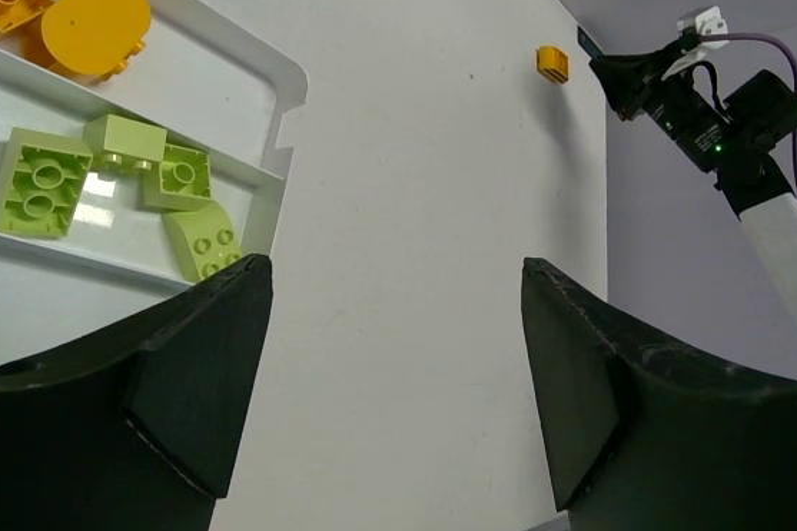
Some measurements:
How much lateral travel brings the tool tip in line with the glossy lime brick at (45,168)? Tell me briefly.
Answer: Roughly 17.8 cm to the left for the glossy lime brick at (45,168).
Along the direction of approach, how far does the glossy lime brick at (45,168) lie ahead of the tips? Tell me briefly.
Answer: That'd be 10.5 cm.
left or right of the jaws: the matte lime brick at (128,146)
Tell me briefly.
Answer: Looks like left.
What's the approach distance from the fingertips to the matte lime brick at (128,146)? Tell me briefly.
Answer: It's 12.7 cm.
